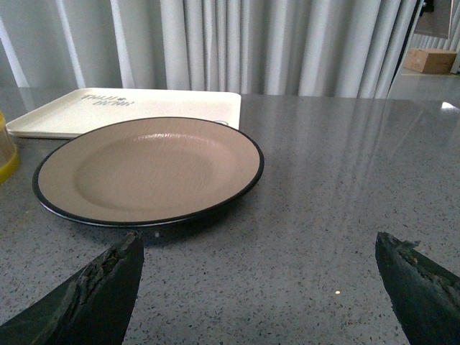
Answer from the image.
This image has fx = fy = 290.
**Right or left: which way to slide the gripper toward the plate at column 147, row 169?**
Left.

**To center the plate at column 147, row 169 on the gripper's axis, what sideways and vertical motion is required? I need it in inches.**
Left: 4.2 inches and down: 3.7 inches.

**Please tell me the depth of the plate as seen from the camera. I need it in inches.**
Around 13.4 inches.

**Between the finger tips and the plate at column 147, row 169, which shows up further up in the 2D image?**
The plate at column 147, row 169.

